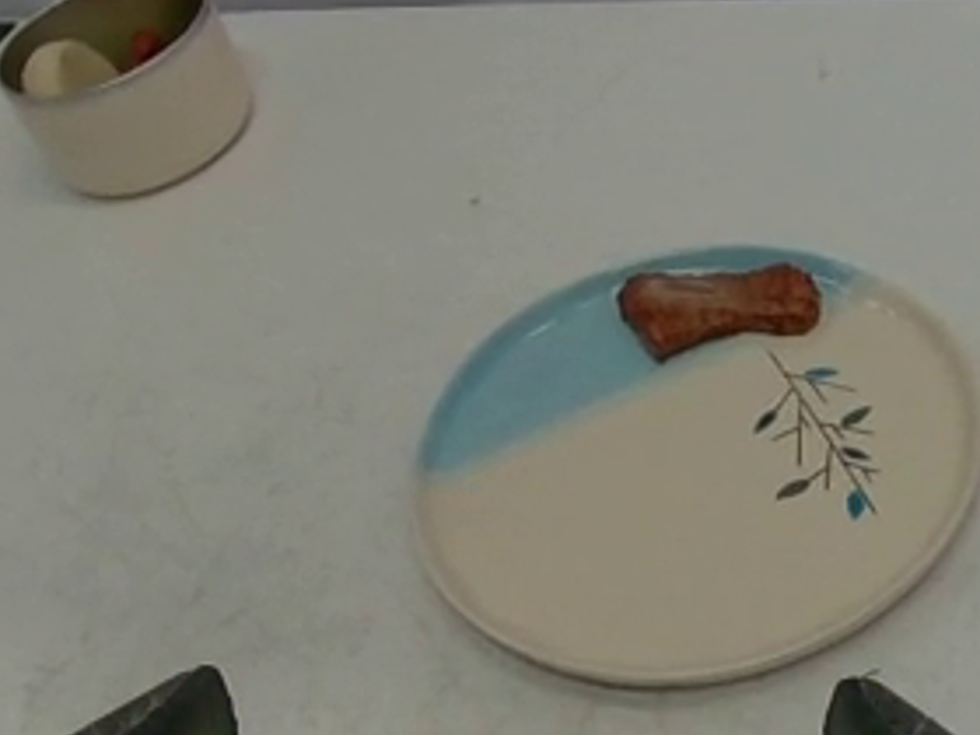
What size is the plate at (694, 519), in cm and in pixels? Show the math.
Physical size ≈ 20.6 cm
Opposite edges: (418, 467), (978, 467)
Size in pixels = 978 - 418 = 560 px
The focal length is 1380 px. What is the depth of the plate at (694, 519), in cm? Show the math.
Depth = focal length × physical size / size in pixels = 1380 × 20.6 / 560 = 50.8 cm
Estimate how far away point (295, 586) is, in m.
0.513
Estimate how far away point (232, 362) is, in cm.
60.5
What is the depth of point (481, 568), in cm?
48.8
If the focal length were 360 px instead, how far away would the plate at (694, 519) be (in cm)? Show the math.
Depth = focal length × physical size / size in pixels = 360 × 20.6 / 560 = 13.2 cm
